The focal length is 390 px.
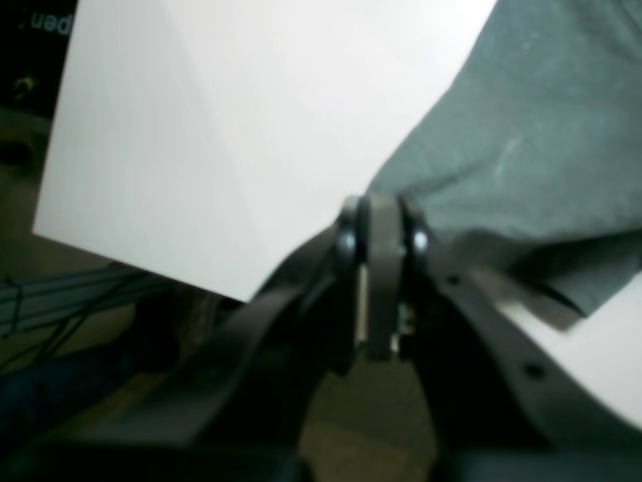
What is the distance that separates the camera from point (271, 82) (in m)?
0.228

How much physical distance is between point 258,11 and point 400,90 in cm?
9.5

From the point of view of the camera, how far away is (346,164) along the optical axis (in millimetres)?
217

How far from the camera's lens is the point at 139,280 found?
793 millimetres

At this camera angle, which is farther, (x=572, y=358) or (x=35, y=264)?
(x=35, y=264)

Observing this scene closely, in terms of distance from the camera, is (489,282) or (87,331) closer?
(489,282)

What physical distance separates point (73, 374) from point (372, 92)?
0.923 m

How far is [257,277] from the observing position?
0.771ft

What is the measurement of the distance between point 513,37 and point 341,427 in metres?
1.027

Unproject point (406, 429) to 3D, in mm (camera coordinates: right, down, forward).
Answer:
(219, 483, 979)

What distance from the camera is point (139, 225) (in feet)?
0.838

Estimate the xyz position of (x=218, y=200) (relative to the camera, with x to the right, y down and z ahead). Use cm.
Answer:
(-5.9, -2.4, 24.0)

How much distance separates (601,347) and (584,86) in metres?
0.130

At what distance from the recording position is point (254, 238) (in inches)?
9.24

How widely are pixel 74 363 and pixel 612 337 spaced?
100.0 centimetres

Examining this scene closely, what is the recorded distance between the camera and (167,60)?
0.246 m

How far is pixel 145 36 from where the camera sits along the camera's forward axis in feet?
0.821

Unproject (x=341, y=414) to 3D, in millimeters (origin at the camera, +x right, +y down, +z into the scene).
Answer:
(57, 454, 1024)

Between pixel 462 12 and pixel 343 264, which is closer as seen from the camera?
pixel 343 264

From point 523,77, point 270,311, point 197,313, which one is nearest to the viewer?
point 270,311

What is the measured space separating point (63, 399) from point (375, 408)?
26.66 inches

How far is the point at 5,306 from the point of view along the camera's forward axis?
54.8cm

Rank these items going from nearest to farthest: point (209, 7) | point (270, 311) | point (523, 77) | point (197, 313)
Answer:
point (270, 311) → point (523, 77) → point (209, 7) → point (197, 313)
